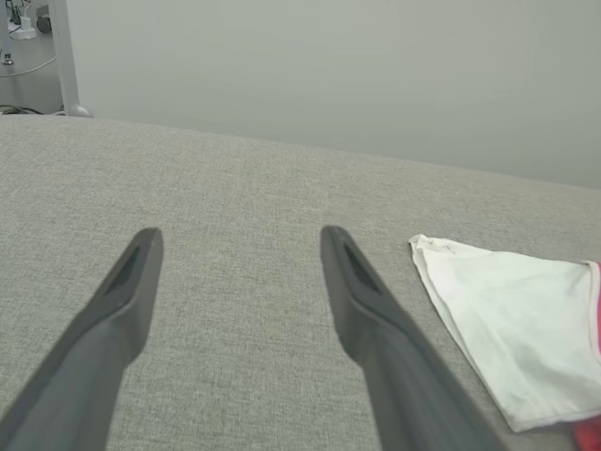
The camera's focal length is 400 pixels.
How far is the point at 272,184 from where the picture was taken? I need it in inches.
~13 inches
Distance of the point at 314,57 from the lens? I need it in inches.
~22 inches
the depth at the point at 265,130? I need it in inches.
~25 inches
